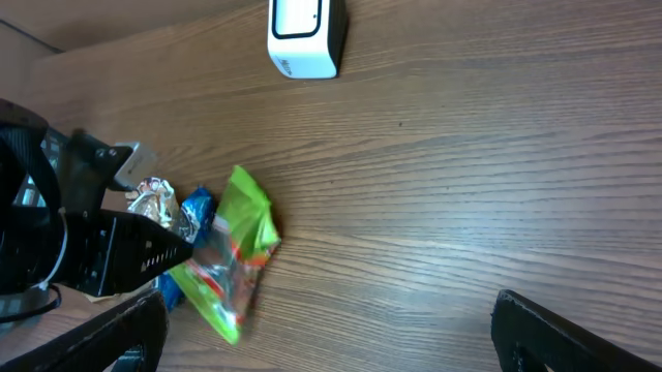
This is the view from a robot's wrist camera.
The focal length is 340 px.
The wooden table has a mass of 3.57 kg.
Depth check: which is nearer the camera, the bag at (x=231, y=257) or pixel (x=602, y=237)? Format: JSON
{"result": "pixel (x=602, y=237)"}

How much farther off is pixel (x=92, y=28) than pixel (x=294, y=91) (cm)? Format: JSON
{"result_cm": 24.1}

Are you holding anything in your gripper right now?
No, nothing is visible between the gripper jaws at the bottom edge.

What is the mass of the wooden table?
3.57 kg

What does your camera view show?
A wooden surface with a green packet, blue and silvery wrappers beside it, a white and black object at the top, and black robotic parts at the left and bottom edges.

